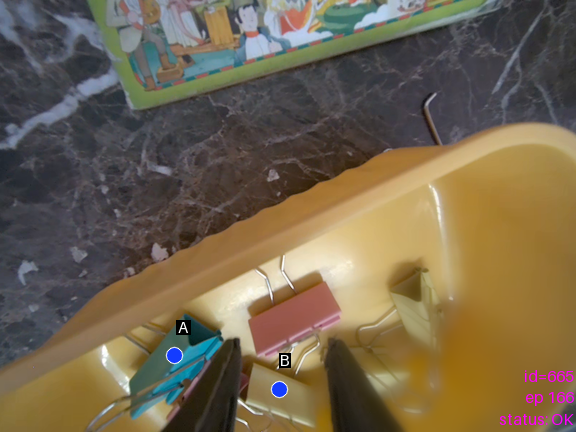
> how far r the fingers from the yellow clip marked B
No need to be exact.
About 3 in
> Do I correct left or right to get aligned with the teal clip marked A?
Left
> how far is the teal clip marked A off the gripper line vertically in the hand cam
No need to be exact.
Down 1 in
